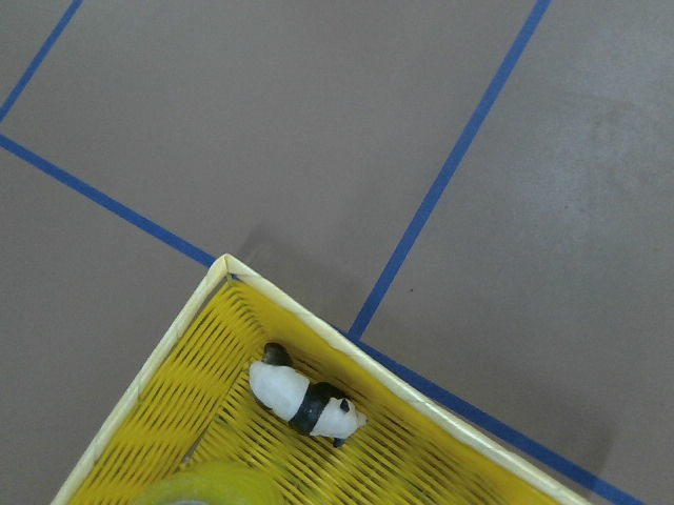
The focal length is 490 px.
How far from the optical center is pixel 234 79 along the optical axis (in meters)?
0.426

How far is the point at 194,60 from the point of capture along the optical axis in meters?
0.437

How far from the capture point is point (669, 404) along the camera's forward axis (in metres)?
0.321

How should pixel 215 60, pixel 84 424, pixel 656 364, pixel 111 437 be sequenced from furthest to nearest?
pixel 215 60
pixel 84 424
pixel 656 364
pixel 111 437

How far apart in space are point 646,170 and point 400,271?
194 mm

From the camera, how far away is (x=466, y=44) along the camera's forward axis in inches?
15.72

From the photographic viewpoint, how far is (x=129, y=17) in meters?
0.459

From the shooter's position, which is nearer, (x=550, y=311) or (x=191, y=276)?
(x=550, y=311)

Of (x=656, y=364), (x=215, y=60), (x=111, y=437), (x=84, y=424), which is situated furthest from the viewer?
(x=215, y=60)

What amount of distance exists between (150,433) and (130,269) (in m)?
0.142

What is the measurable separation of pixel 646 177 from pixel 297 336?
0.277 meters

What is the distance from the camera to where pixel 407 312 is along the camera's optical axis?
36.0 centimetres

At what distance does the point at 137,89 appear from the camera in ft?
1.440

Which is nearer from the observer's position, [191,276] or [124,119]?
[191,276]

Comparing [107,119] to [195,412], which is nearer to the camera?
[195,412]

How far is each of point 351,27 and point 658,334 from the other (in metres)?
0.337

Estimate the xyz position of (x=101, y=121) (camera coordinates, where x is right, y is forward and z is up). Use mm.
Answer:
(-212, 438, 117)

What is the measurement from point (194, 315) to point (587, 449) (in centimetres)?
27.3

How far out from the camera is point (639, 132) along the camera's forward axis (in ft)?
1.188

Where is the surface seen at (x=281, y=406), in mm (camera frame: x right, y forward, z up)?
(-35, 309, -99)

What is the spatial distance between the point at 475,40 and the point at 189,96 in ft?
0.817

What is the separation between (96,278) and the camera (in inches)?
15.94

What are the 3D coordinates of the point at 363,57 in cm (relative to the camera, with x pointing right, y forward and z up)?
(2.3, 41.1, 16.4)
